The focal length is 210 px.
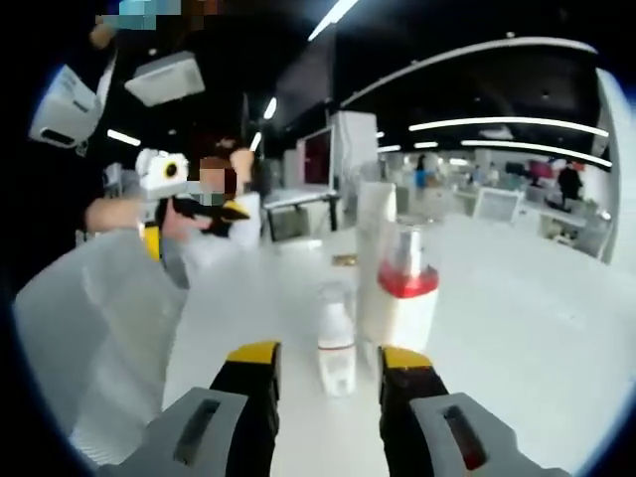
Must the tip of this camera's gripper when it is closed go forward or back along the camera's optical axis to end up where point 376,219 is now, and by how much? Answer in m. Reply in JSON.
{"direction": "forward", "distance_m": 0.038}

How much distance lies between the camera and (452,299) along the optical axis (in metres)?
0.303

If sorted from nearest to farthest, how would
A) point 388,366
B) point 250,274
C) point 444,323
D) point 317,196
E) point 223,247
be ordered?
point 388,366 < point 444,323 < point 250,274 < point 223,247 < point 317,196

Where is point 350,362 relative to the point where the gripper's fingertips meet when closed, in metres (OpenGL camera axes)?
(0.004, -0.034, -0.022)

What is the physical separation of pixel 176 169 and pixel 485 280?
58.0 centimetres

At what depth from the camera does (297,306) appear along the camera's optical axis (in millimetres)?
325

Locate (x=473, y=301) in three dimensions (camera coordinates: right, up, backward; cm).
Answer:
(23.8, -8.8, -28.6)

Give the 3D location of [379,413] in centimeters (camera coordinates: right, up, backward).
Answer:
(4.4, -15.1, -14.6)

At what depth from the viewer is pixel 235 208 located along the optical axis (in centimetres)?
29.5

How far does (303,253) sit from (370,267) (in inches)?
15.20

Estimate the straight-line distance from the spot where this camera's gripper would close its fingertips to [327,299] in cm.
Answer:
2.8

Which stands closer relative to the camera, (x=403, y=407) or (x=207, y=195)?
(x=403, y=407)

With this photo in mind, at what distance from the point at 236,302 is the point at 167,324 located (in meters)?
0.139

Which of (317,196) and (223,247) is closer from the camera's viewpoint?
(223,247)

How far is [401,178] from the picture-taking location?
3178mm

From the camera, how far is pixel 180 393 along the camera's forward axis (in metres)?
0.148

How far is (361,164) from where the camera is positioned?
14.917ft

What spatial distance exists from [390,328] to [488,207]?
1.734 meters

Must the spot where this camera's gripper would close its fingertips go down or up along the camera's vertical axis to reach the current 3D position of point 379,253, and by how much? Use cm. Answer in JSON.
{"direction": "up", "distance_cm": 5.1}

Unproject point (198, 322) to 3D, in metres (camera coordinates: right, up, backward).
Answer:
(-0.215, -0.119, -0.277)

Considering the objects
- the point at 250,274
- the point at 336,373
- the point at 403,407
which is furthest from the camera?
the point at 250,274

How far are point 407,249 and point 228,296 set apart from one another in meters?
0.343

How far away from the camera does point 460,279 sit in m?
0.357

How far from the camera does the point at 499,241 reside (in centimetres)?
53.9

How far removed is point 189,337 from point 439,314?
1.230ft

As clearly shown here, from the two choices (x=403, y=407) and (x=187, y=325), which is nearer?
(x=403, y=407)

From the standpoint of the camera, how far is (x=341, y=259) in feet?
1.612
